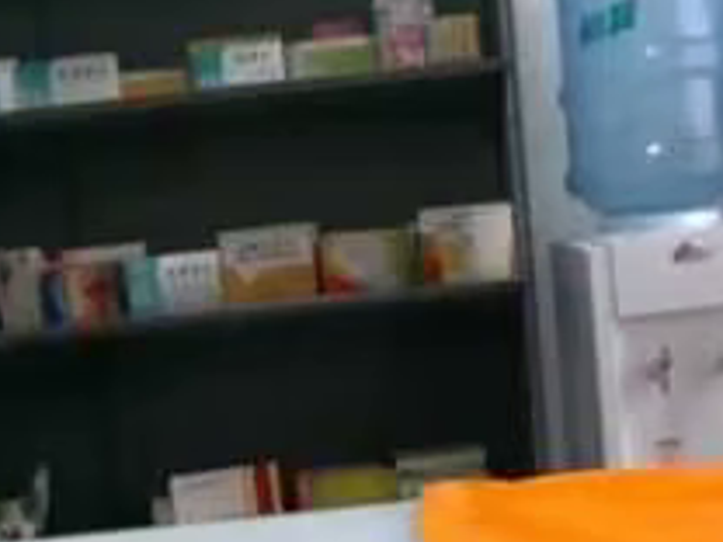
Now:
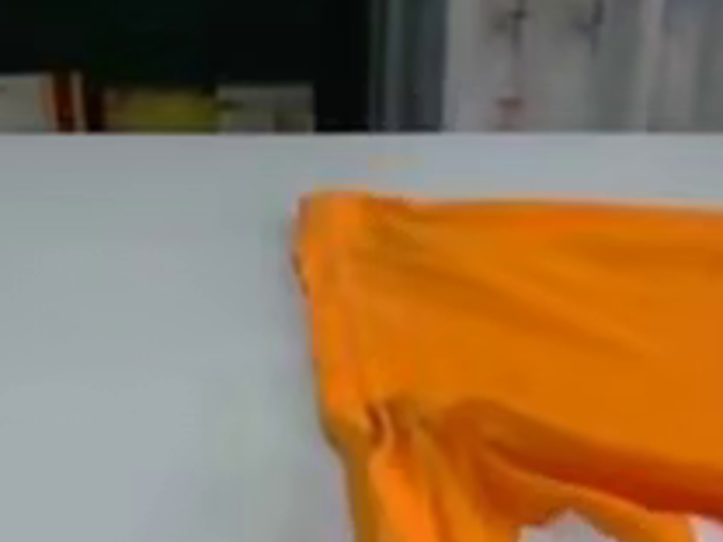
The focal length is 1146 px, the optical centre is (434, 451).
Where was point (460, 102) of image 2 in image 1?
[620, 447]
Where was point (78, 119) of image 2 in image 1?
[275, 502]
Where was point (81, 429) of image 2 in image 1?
out of view
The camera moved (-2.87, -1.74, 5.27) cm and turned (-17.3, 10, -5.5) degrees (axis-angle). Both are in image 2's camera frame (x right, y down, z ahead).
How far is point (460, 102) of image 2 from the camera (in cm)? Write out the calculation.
Same point in image 1: (620, 447)
Lens distortion: small
With the camera's turn undone = (620, 447) rotated by (17.3, -10, 5.5) degrees = (438, 101)
Parallax in x = 438 - 460 = -22 px
Pixels from centre = 438 - 434 = 4 px
Depth = (focal length * move right - pixels from centre * move ahead) / parallax = (1146 * (-2.87) - 4 * 5.27) / (-22) = (-3289.02 - 21.08) / (-22) = -3310.1 / (-22) = 150.5 cm
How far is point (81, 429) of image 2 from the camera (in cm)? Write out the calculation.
Same point in image 1: out of view, so can't triangulate
Depth ~ 32.8 cm
